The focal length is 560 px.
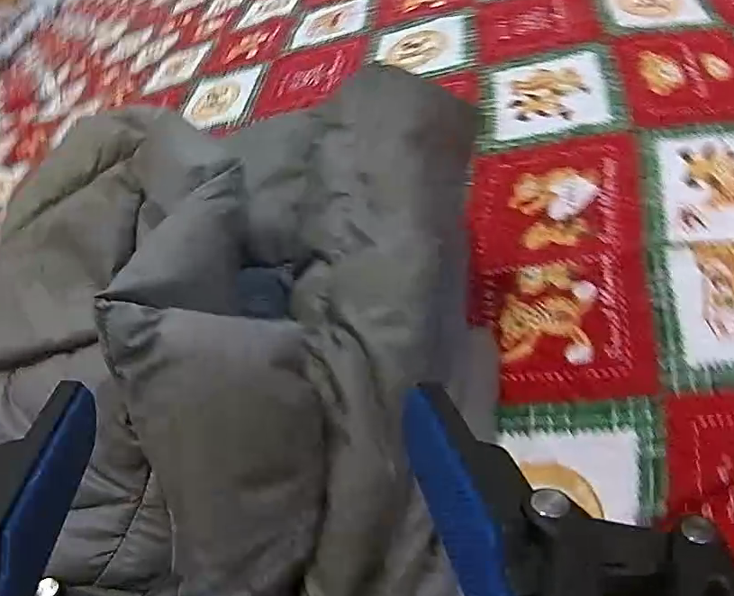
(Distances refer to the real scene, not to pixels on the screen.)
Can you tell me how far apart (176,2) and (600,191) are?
79.7 cm

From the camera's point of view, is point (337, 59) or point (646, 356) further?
point (337, 59)

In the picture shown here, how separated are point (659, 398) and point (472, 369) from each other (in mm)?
80

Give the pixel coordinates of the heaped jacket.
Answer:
(241,346)

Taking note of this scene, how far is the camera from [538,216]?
27.4 centimetres

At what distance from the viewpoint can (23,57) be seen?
3.672 feet

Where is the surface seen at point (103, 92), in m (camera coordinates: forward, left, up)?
(0.651, 0.350, 0.279)

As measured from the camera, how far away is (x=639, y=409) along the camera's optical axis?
0.200 metres

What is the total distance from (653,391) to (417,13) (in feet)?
1.233

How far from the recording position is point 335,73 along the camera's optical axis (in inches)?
16.92

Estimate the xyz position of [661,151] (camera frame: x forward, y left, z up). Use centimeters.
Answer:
(26.4, -16.4, 7.2)

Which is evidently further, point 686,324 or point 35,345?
point 686,324

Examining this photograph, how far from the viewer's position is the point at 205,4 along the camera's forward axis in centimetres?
70.3

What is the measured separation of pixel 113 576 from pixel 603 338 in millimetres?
209

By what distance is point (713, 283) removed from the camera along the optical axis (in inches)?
8.42

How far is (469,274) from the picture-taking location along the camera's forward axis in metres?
0.269

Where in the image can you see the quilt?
(647, 76)

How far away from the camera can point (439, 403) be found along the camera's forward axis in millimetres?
113

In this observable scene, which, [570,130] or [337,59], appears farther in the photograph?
[337,59]
